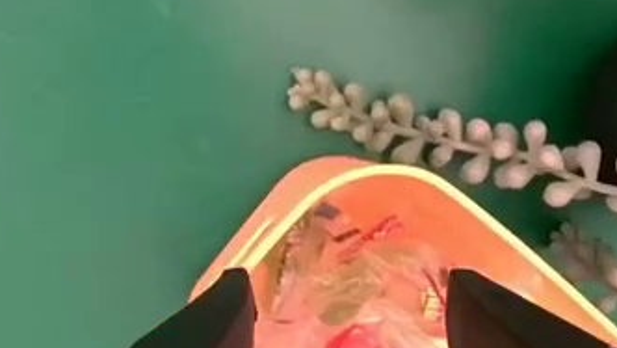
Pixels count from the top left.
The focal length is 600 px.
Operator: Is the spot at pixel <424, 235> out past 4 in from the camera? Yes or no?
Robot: yes
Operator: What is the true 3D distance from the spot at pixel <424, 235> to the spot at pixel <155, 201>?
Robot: 8.8 cm
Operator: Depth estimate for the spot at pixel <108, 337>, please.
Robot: 20.7 cm
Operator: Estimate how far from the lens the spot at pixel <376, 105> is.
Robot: 20.0 cm
